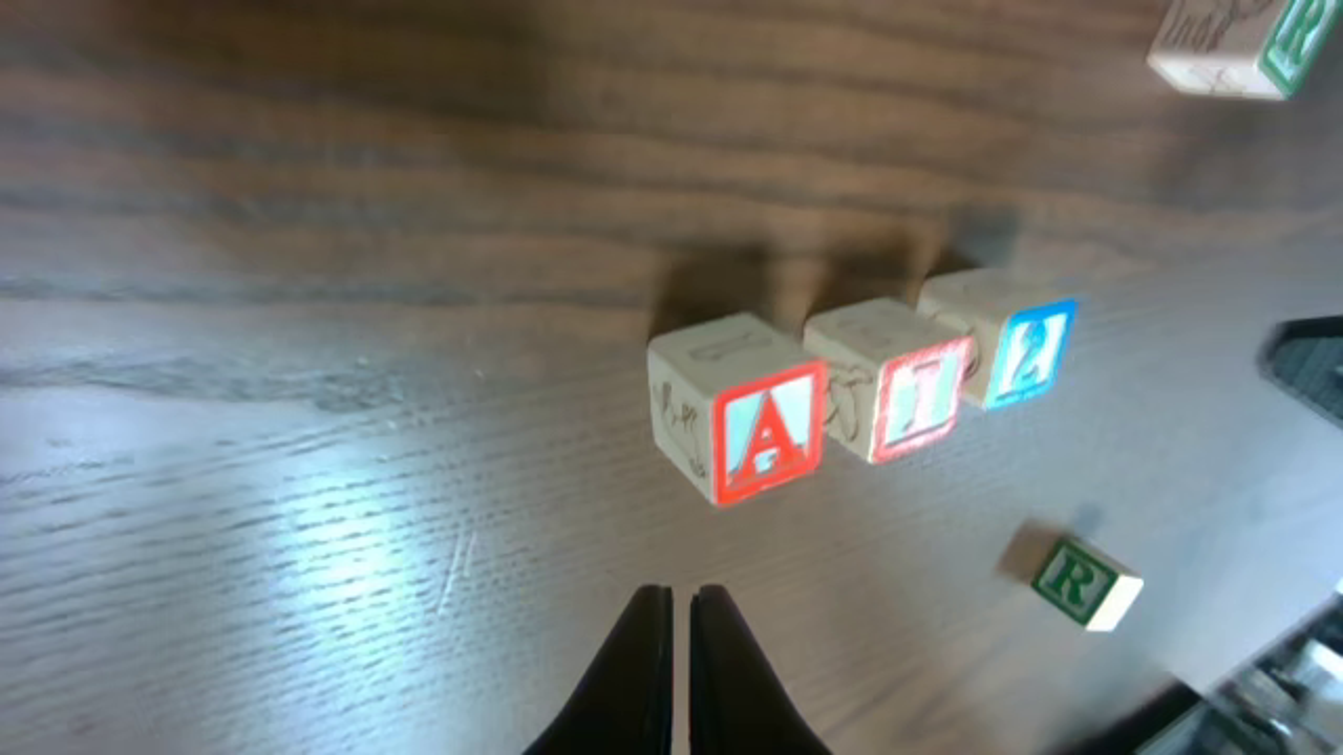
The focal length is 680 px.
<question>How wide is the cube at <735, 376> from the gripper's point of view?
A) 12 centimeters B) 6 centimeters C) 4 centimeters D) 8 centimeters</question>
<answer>C)</answer>
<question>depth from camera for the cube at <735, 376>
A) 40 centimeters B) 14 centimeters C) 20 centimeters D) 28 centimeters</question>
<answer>B)</answer>
